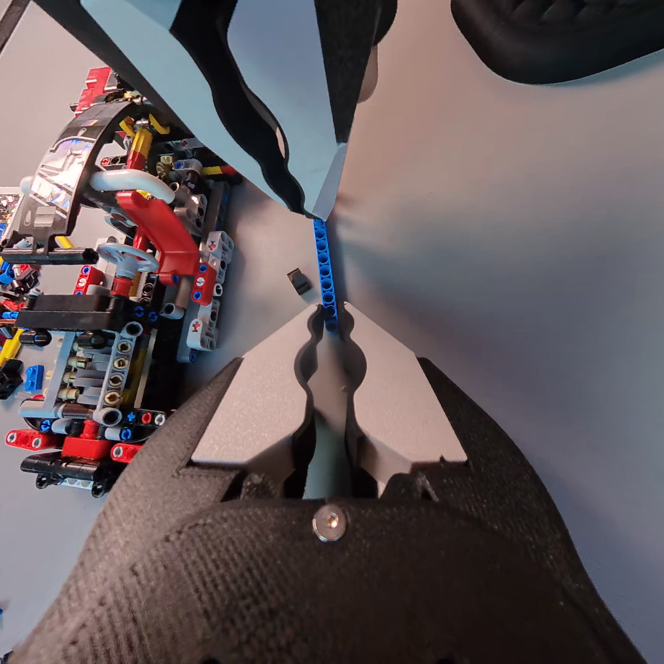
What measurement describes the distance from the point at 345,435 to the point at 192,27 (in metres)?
0.151

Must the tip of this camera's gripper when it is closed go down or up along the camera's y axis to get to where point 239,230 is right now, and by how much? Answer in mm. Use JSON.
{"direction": "up", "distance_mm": 52}

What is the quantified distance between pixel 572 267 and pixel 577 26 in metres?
0.133

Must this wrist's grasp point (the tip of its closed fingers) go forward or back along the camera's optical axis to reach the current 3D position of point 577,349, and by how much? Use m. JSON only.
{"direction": "back", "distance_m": 0.023}

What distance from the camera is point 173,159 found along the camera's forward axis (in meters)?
0.176

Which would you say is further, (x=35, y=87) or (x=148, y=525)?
(x=35, y=87)

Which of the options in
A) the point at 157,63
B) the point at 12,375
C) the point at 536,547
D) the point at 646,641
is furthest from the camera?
the point at 12,375

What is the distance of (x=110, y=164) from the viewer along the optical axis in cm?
17.7

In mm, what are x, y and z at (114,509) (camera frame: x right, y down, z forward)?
(-43, 35, 55)

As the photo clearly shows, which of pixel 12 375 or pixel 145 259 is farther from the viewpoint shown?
pixel 12 375

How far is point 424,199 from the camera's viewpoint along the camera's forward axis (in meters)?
0.163

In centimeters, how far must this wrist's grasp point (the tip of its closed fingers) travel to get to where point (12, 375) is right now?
21.3

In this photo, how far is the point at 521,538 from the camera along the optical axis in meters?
0.052

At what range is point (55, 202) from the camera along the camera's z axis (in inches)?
4.57

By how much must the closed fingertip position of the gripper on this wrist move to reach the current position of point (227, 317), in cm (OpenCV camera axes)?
(-6.3, 0.6, 1.5)

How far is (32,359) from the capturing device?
0.186 m

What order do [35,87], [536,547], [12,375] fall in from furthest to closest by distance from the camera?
[35,87]
[12,375]
[536,547]

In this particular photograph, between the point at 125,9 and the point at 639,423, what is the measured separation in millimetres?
223

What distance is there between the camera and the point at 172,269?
0.156 meters

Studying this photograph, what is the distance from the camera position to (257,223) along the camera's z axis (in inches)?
7.11

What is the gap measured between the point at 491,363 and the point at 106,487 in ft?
0.616

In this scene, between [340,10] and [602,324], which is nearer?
[340,10]

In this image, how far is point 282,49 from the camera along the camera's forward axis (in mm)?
69

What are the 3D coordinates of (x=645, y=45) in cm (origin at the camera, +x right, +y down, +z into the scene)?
(17.3, -15.8, 15.4)

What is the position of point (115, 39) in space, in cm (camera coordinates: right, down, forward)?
(-6.0, -8.1, 7.7)

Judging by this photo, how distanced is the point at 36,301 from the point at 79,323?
0.032m

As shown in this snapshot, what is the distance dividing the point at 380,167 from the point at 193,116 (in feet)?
0.373
